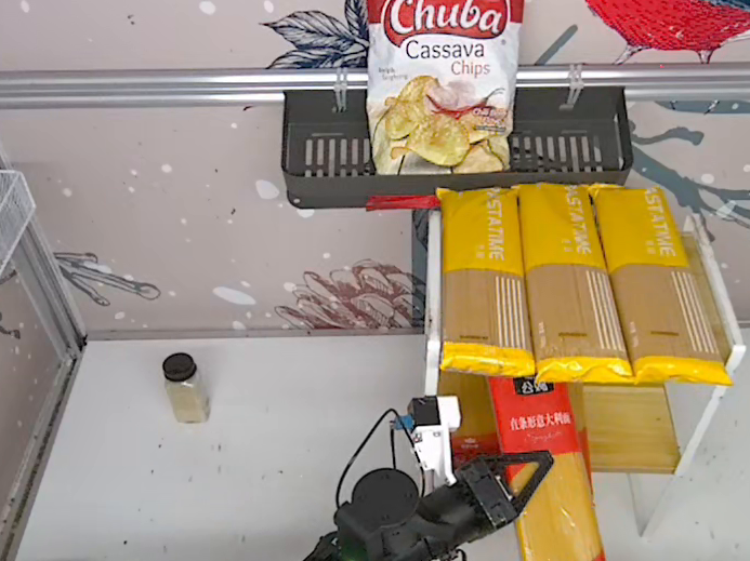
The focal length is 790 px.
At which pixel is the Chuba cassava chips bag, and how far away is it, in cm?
(430, 117), 89.1 cm
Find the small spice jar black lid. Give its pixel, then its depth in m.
(189, 399), 1.089 m
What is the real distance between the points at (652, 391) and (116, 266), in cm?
79.7
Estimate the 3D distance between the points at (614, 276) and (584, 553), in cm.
28.1
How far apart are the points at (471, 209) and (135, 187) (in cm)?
50.6
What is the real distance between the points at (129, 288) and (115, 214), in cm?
13.3
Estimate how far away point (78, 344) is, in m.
1.257
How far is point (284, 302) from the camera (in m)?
1.242
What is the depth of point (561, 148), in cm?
95.7
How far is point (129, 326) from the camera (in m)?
1.269
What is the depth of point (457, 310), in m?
0.758
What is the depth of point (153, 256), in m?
1.181
